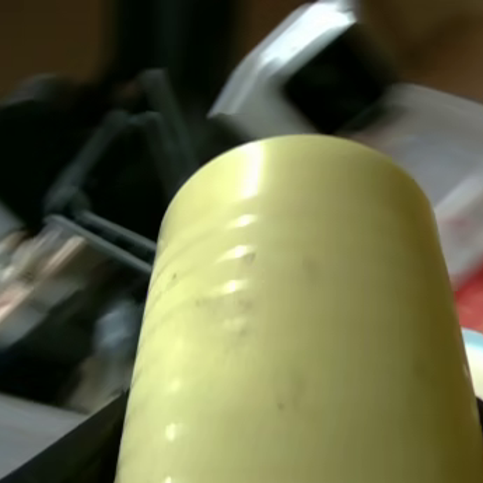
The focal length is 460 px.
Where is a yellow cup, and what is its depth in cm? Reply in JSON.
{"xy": [304, 403], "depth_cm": 6.7}
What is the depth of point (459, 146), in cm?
61.6
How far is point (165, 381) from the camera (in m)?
0.07
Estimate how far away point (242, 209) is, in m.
0.09
